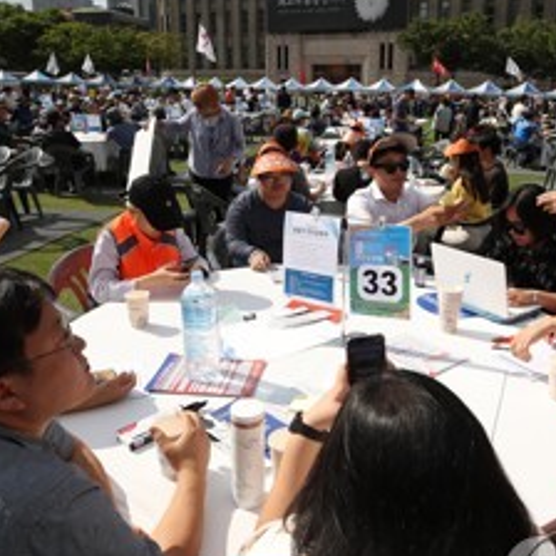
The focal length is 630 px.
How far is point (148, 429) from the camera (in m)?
1.99
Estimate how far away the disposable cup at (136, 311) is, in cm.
298.0
